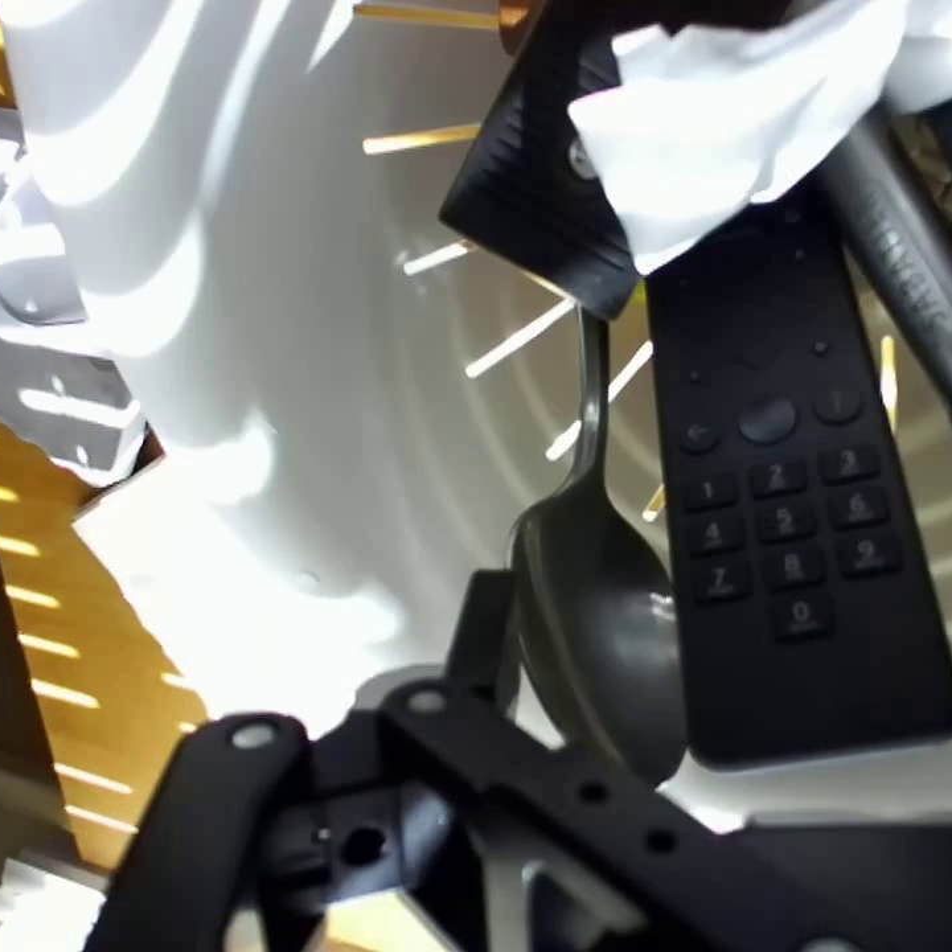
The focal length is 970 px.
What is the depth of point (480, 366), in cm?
27.0
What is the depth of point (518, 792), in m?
0.091
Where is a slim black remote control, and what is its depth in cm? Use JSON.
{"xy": [821, 676], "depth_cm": 14.9}
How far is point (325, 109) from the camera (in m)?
0.213
